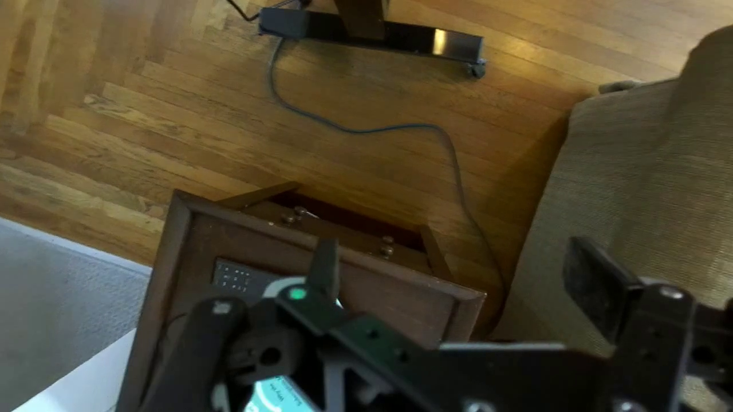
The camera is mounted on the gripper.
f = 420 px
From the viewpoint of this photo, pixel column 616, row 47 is 1.2 meters away.
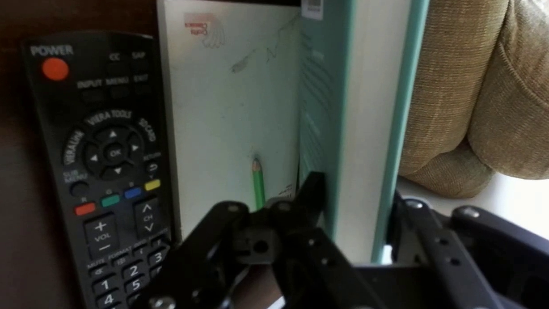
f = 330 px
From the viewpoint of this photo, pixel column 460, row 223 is 0.1 meters away.
